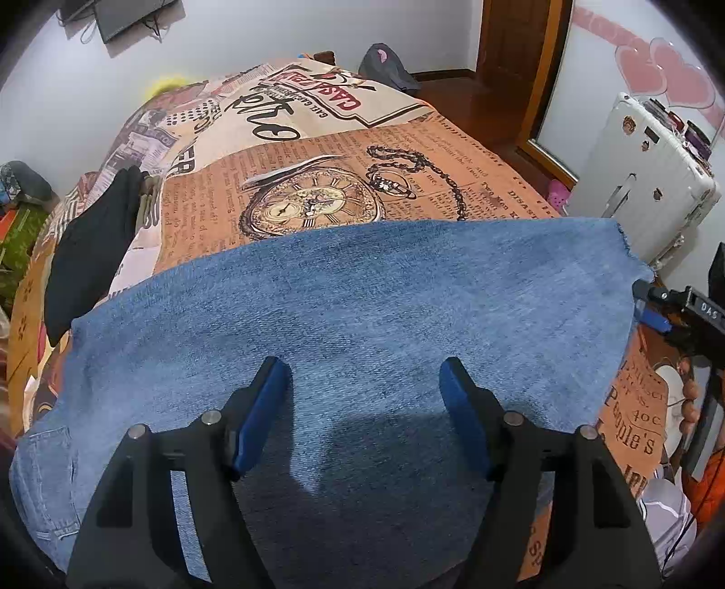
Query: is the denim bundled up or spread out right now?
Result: Mostly spread out
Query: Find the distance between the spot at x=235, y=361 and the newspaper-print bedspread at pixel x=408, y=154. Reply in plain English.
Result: The vector from the spot at x=235, y=361 to the newspaper-print bedspread at pixel x=408, y=154 has a length of 29.8 cm.
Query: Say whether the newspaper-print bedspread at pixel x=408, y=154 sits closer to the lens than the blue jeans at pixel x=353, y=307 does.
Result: no
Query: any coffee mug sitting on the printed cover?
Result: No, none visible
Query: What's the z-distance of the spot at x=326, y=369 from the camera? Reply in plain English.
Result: The camera sees the spot at x=326, y=369 at a depth of 11.7 cm.
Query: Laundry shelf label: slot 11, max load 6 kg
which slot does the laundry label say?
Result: The label says slot 11.
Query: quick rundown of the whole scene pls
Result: A large piece of blue denim lies across a surface covered in newspaper and pocket-watch prints, with black gripper fingers in the foreground. A dark cloth sits on the left, and another gripper is at the denim's edge on the right. Behind are white walls, a reddish-brown floor and a white case-like object with a handle.
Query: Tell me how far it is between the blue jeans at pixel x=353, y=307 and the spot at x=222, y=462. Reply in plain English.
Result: The blue jeans at pixel x=353, y=307 and the spot at x=222, y=462 are 9.4 cm apart.
